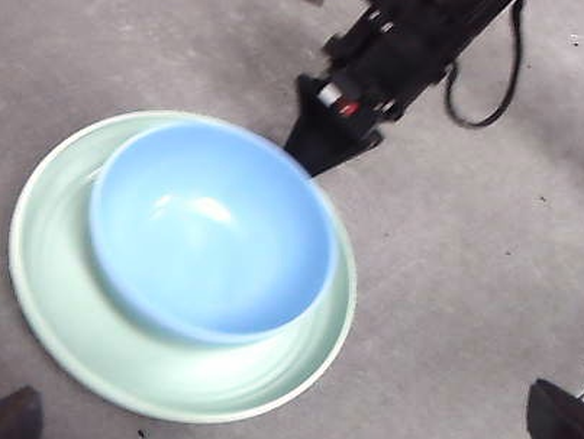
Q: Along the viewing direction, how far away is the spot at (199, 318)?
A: About 0.396 m
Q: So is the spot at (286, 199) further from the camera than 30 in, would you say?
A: Nope
